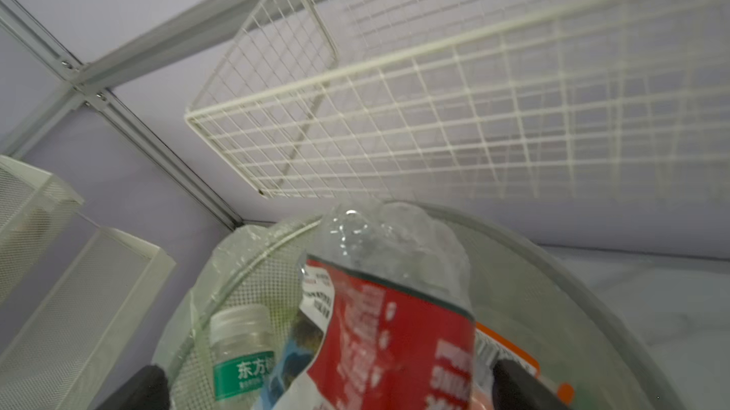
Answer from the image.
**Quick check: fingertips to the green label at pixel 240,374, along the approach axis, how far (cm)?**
Approx. 7.6 centimetres.

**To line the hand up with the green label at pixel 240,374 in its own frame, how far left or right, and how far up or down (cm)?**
In the gripper frame, pointing the fingers straight at the green label at pixel 240,374 calls for a shift of 5.2 centimetres to the left and 10.2 centimetres down.

